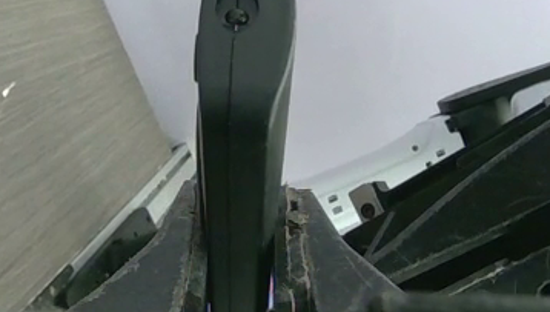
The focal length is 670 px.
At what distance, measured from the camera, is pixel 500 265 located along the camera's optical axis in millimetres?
193

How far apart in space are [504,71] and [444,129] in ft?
0.908

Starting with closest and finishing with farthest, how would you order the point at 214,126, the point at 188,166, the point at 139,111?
the point at 214,126 → the point at 139,111 → the point at 188,166

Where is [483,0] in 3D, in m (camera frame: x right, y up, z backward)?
(0.250, 0.187, -0.788)

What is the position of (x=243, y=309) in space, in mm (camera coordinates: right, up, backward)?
(-6, -28, -123)

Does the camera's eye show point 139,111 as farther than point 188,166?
No

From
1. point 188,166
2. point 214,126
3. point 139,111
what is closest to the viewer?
point 214,126

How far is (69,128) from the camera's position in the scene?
63.6 centimetres

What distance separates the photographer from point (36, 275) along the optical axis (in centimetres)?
51.3

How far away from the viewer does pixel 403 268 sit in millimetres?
188

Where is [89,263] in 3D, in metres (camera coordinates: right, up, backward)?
(-0.161, -0.092, -0.580)

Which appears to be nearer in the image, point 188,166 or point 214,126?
point 214,126

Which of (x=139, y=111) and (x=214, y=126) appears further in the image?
(x=139, y=111)

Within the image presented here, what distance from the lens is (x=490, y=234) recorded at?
19.5 cm

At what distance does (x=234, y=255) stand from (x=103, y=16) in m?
0.739

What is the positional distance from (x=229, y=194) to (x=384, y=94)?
2.467ft

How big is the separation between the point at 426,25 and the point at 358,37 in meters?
0.083

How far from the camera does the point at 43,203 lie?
0.552 m

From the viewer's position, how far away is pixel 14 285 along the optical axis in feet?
1.597

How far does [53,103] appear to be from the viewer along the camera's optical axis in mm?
617

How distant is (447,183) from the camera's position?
0.661 feet

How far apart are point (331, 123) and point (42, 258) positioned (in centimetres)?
43.1

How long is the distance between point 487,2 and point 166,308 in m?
0.785
